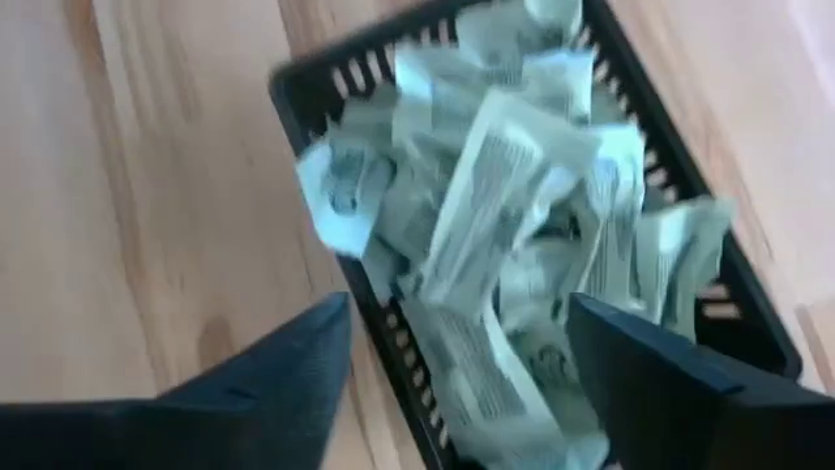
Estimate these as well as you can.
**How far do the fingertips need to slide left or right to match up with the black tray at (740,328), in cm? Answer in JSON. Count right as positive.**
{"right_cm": 8.9}

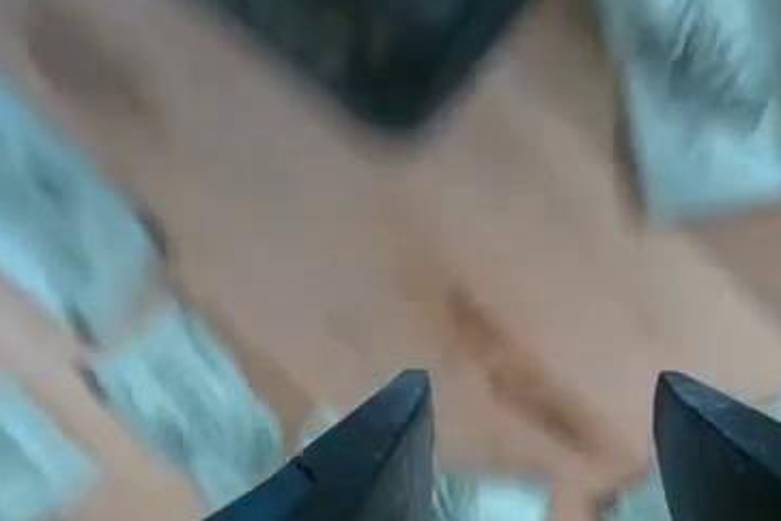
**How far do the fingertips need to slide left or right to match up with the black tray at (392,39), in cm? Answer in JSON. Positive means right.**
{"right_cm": -3.1}

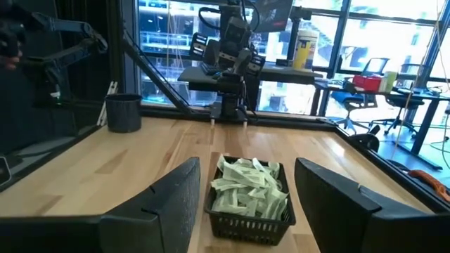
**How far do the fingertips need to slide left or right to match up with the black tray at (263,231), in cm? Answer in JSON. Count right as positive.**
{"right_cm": 3.4}

